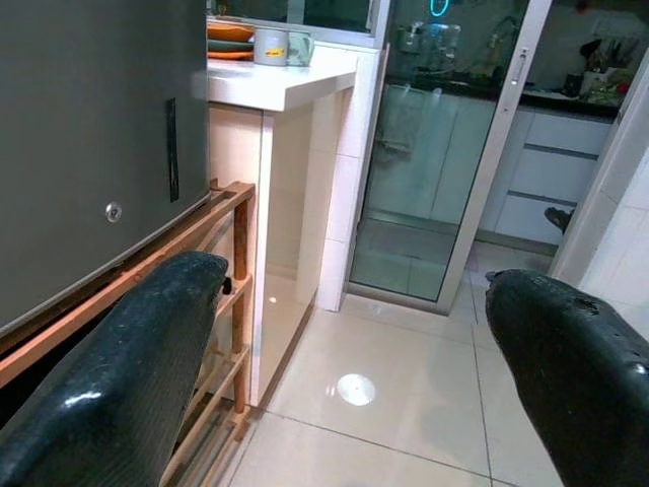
In this image, is the spot at (174, 285) over 0.03 m away from the camera?
A. Yes B. No
Answer:
A
what depth is the tiled floor at (405, 415) at
A. 1.040 m B. 0.620 m C. 0.369 m
Answer:
A
what is distance of the spot at (271, 432) to the camera
A. 0.294 m B. 0.529 m C. 0.951 m D. 1.710 m
Answer:
C
How far into the scene is the spot at (460, 219), counting from the camera?
A. 2.581 m B. 5.040 m C. 1.322 m
Answer:
C
From this vantage point, how far off is the spot at (117, 364)?
A. 0.013 m B. 0.059 m C. 0.124 m D. 0.028 m
Answer:
B
Depth to the spot at (213, 359), please.
A. 1.192 m B. 0.782 m
Answer:
B
distance camera the spot at (372, 155)
A. 0.836 m B. 1.340 m
Answer:
B
Tell me the distance between the tiled floor at (405, 415) and the spot at (460, 219).
A. 0.430 m B. 0.630 m
Answer:
B
